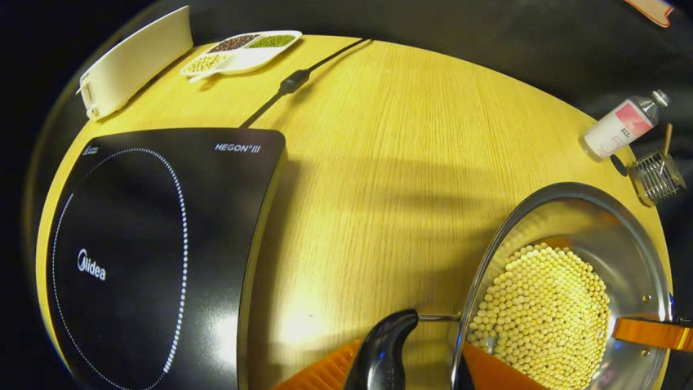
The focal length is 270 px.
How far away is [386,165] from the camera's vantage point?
0.222 m

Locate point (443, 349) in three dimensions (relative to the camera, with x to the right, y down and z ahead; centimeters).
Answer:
(6.4, 12.5, 14.5)

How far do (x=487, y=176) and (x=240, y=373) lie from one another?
26.5 cm

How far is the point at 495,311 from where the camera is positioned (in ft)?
0.502

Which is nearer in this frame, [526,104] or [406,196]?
[406,196]

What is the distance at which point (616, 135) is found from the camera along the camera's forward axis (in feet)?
0.668

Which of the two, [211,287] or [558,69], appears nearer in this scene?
[211,287]

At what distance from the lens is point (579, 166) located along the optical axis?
0.249 m

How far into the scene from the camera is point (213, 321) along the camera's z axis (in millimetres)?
111

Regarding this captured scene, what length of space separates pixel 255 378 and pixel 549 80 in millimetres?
589

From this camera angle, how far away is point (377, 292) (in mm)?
167

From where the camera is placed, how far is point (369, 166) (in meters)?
0.221

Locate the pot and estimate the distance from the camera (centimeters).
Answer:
(565, 306), 14.7 centimeters

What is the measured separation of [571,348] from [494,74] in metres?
0.439

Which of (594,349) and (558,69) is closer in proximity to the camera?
(594,349)

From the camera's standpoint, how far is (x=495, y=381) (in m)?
0.069

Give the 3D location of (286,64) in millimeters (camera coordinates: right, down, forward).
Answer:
(-88, -193, 296)

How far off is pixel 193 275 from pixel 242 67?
0.283m
